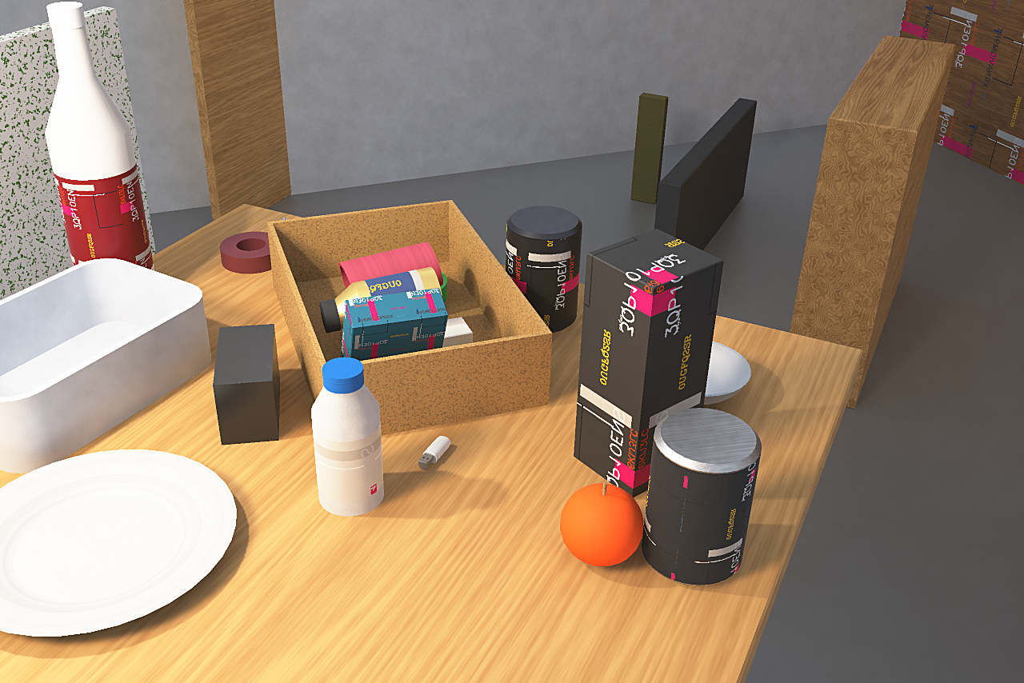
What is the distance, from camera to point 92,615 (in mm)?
713

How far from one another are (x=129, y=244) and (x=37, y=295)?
0.102m

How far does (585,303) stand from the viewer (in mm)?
817

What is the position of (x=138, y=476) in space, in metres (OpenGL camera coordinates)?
(-0.295, -0.107, -0.843)

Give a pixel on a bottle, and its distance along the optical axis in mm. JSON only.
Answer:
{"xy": [92, 153], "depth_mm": 985}

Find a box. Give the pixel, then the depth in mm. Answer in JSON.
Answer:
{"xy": [394, 324], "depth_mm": 898}

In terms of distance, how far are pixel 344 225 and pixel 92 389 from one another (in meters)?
0.341

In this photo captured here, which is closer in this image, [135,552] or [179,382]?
[135,552]

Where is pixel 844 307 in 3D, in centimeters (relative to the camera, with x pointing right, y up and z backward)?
(78.8, 8.1, -252.4)

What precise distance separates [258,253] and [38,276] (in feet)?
1.022

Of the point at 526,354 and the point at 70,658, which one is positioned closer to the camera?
the point at 70,658

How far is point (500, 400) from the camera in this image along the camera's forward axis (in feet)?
3.080

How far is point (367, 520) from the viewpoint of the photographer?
820mm

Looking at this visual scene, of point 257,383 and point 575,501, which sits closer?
point 575,501

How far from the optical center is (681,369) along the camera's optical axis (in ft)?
2.675

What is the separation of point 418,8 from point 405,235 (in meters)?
2.595

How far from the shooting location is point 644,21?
3896mm

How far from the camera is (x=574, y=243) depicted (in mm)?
1028

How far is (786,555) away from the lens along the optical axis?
799 mm
